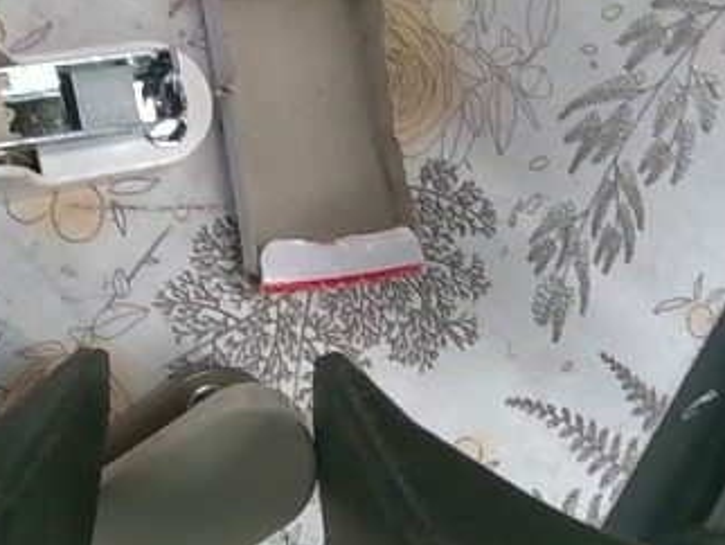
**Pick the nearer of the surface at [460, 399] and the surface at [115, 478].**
the surface at [115, 478]

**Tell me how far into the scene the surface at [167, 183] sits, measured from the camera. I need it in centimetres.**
18.4 centimetres

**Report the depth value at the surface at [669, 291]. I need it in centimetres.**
23.1 centimetres

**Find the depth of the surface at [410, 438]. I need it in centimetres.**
10.5 centimetres

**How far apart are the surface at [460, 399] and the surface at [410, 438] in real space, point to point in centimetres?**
10.2 centimetres

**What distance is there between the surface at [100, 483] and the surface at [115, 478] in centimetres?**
0.5 centimetres

